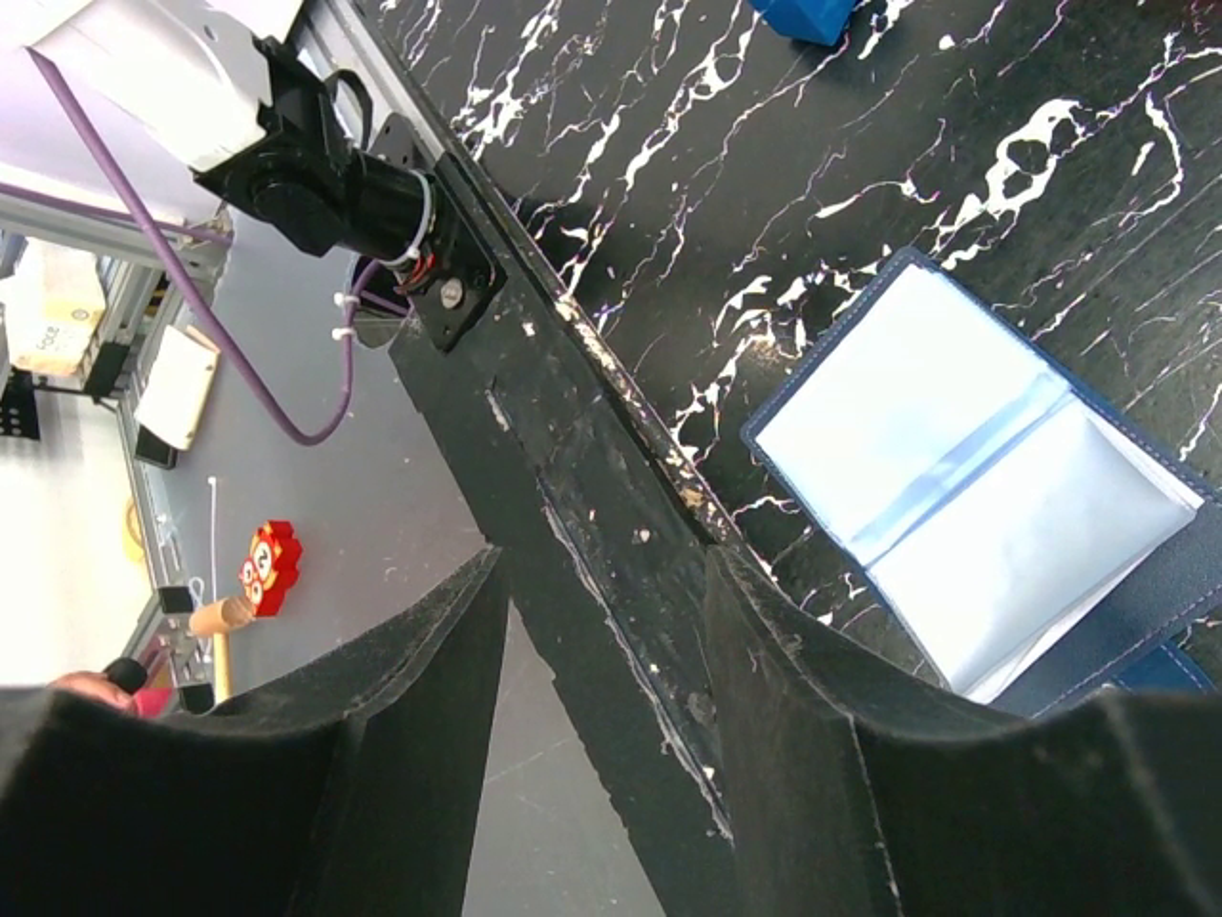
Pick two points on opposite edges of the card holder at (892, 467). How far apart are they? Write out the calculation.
Physical size ≈ 15.8 cm
Opposite edges: (813, 350), (1150, 649)
Size in the image = √((1150 − 813)² + (649 − 350)²) = 451 px
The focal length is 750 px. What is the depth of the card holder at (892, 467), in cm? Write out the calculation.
Distance = focal length × physical size / size in the image = 750 × 15.8 / 451 = 26.3 cm
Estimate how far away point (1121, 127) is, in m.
0.253
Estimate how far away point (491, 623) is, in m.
0.131
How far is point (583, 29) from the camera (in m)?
0.431
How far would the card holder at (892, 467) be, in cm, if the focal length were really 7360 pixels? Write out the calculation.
Distance = focal length × physical size / size in the image = 7360 × 15.8 / 451 = 257.8 cm
